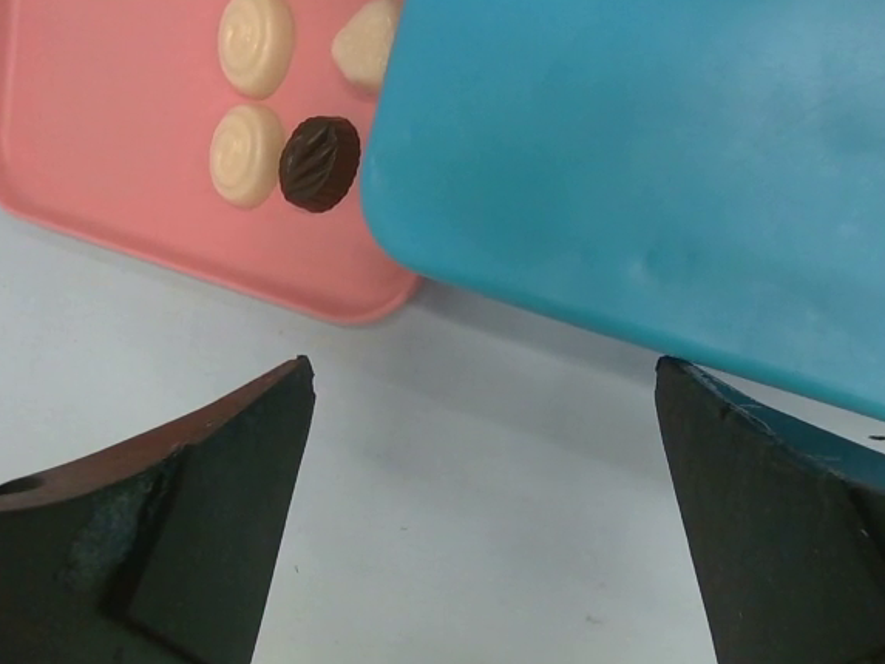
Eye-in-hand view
Question: Quick one: is the pink tray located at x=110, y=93 leftward of the tool tip? Return a boolean.
Answer: true

Question: Is the gripper going to be short of the pink tray even after moving 24 cm in the direction it points? Return a boolean.
Answer: false

